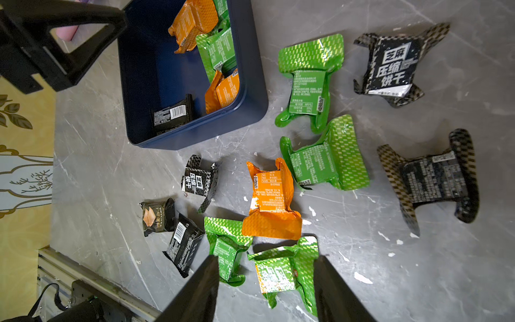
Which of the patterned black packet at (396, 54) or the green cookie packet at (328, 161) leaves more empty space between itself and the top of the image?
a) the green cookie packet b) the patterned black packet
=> a) the green cookie packet
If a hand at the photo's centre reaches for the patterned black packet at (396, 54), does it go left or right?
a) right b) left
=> a) right
